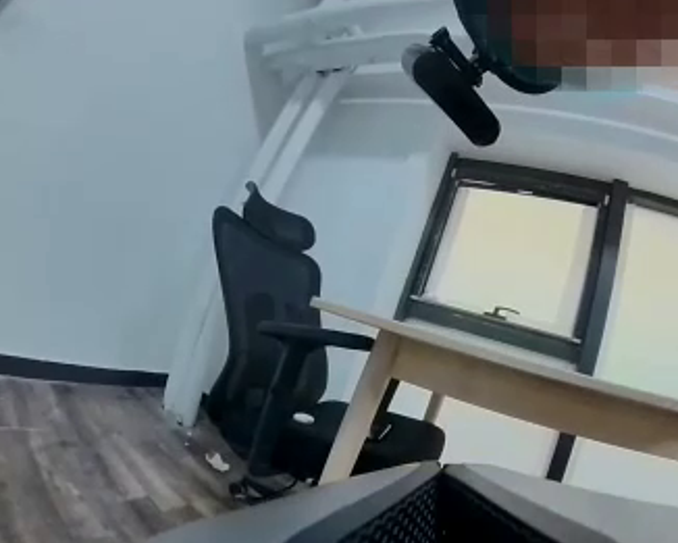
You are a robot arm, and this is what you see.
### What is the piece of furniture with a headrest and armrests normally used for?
Sitting on

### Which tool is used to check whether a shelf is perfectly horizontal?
A spirit level

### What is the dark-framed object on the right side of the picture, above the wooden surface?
It is a window with a dark frame.

### Which is nearer to the camera, would you say: the spot at column 577, row 240 or the spot at column 412, row 329?
The spot at column 412, row 329.

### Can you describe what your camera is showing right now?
A tilted view of a room with pale walls, a black office chair beside a light wood table, a dark-framed window and a wood-look floor.

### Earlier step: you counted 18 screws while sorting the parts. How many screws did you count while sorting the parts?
You counted 18 screws.

